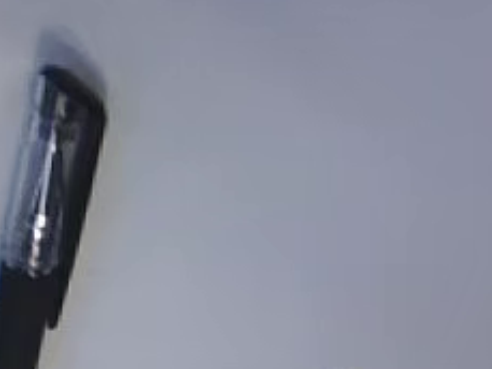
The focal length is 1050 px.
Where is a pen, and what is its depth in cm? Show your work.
Pixel: (59, 153)
Opposite edges: (2, 233), (76, 249)
Span in pixels = √((76 - 2)² + (249 - 233)²) = 76 px
Real span ≈ 1.4 cm
Depth = focal length × real span / span in pixels = 1050 × 1.4 / 76 = 19.3 cm
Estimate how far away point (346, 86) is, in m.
0.191
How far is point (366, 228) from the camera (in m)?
0.202
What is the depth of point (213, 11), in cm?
18.3
